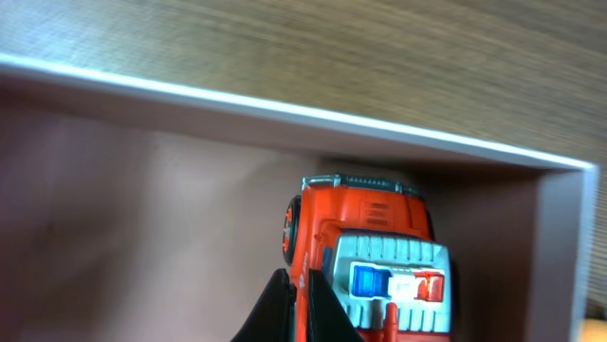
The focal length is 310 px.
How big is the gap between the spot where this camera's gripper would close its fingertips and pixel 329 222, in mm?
25

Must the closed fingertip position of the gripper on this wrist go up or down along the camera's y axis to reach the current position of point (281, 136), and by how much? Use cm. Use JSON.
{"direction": "up", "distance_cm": 4.7}

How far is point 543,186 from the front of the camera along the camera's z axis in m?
0.09

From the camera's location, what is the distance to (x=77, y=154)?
0.15 m

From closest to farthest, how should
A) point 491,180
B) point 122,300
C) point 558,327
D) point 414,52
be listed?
1. point 558,327
2. point 491,180
3. point 122,300
4. point 414,52

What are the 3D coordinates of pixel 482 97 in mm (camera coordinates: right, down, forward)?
(105, -42, 176)

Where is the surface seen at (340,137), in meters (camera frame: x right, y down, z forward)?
(0.012, -0.010, 0.092)

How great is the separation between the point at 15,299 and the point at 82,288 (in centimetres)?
3.0

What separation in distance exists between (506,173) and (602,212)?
0.14 meters

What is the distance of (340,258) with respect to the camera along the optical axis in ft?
0.31

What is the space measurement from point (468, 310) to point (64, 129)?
198 mm

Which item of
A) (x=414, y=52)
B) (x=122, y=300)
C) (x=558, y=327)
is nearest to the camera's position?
(x=558, y=327)

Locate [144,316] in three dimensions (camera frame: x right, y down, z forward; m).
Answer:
(-0.078, 0.073, 0.152)

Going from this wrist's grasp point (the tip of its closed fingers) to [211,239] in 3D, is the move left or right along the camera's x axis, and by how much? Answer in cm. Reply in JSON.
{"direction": "left", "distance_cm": 4.5}

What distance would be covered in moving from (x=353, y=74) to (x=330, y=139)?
83mm

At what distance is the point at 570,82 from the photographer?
0.18m

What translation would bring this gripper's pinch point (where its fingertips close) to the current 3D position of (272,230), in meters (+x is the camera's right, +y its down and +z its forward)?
(-0.014, -0.004, 0.065)

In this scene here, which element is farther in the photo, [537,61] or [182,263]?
[537,61]

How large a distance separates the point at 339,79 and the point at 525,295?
0.12 meters

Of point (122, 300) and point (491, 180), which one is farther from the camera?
point (122, 300)

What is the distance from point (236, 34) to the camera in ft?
0.54

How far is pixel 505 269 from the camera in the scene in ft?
0.32

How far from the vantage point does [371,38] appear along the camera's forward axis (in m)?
0.17

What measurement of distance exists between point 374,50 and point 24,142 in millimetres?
185

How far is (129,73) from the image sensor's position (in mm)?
157

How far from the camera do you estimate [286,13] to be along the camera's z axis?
16.6cm

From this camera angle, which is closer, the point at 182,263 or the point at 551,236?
the point at 551,236
